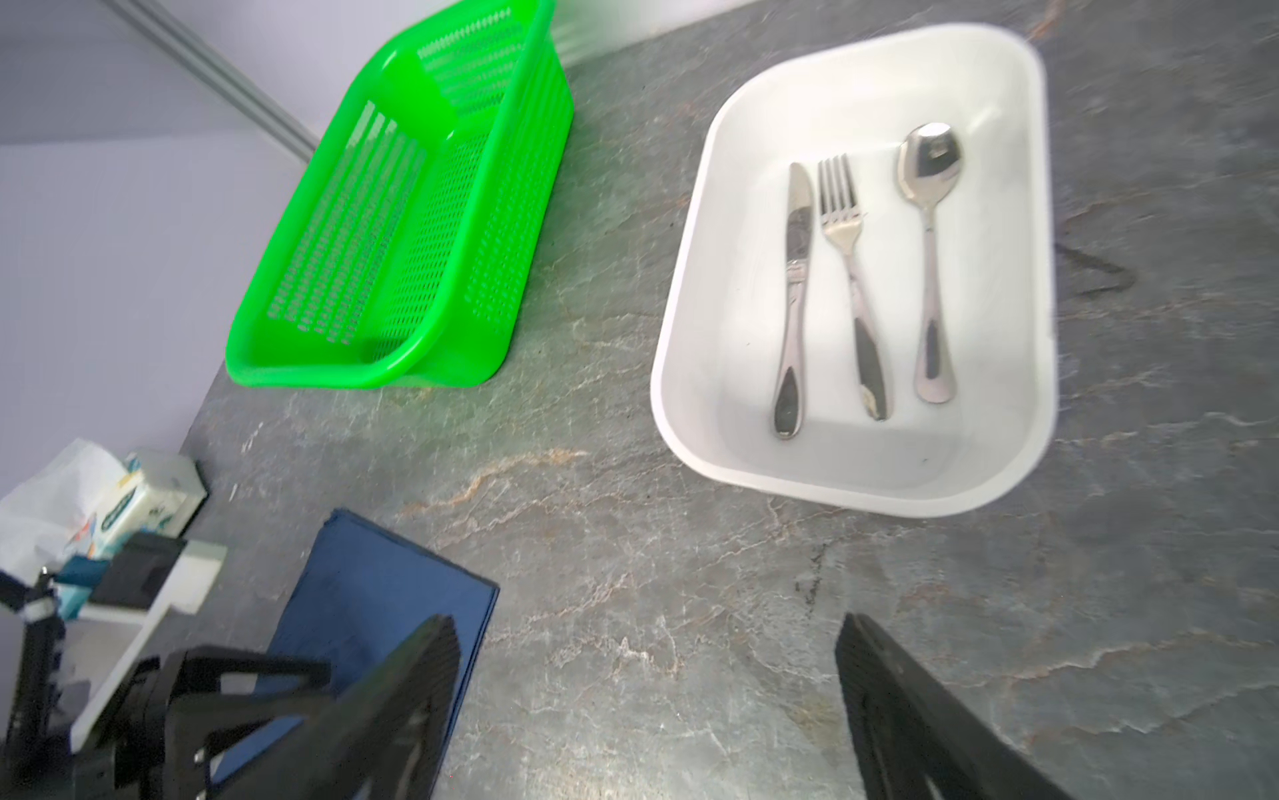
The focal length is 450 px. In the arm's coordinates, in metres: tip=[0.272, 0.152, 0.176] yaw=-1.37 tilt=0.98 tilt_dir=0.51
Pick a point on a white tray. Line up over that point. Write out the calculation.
White tray: pixel (681, 312)
Spot straight below the gripper: (775, 624)
Offset right in the picture ~ -0.021 m
Offset up in the picture ~ 0.147 m
Picture right, in the arm's axes = (cos(yaw), sin(yaw)) = (cos(-1.37), sin(-1.37)) = (0.199, -0.980)
Picture up, in the arm's axes = (-sin(yaw), cos(yaw)) = (0.980, 0.199)
Move = offset right * picture right + offset up * picture up = -0.021 * (0.199, -0.980) + 0.147 * (0.980, 0.199) = (0.140, 0.050) m
Goal = tip + move = (0.272, 0.152) + (0.140, 0.050) = (0.412, 0.202) m
Distance to move = sqrt(0.140**2 + 0.050**2) = 0.149 m
Lined up to begin with (within 0.02 m)? 0.149 >= 0.02, so no
